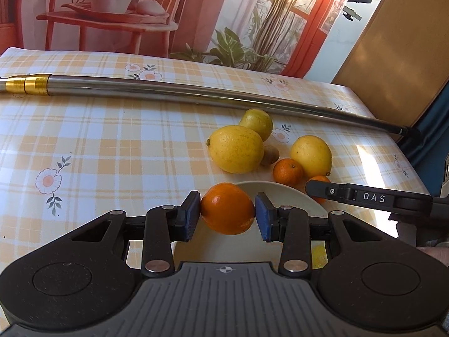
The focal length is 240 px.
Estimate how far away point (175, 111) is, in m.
0.320
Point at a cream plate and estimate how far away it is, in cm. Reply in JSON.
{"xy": [208, 245], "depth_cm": 20.1}
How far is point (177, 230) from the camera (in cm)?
10.0
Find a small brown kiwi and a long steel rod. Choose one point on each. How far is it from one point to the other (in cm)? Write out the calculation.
Small brown kiwi: at (271, 153), depth ~ 29.6 cm
Long steel rod: at (53, 85), depth ~ 24.7 cm
Difference in the image plane ~ 30.4 cm
Depth difference = 29.6 - 24.7 = 4.9 cm
Total distance = sqrt(difference in the image plane**2 + depth difference**2) = sqrt(30.4**2 + 4.9**2) = 30.8 cm
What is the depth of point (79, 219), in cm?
17.9
